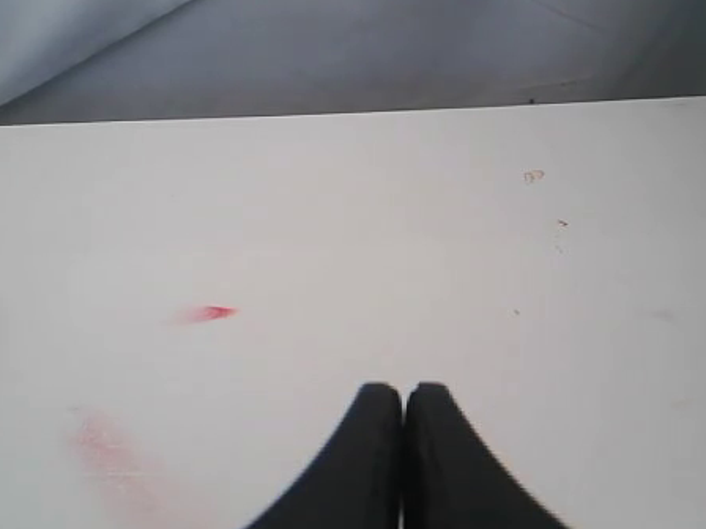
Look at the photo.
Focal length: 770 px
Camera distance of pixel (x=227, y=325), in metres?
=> about 0.454 metres
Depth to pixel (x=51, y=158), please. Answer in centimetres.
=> about 66.7 centimetres
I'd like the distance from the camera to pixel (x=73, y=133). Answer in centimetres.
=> about 70.7 centimetres
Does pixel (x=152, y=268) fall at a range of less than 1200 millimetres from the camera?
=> yes
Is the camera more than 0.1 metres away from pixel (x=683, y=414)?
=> yes
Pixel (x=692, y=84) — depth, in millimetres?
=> about 927 millimetres
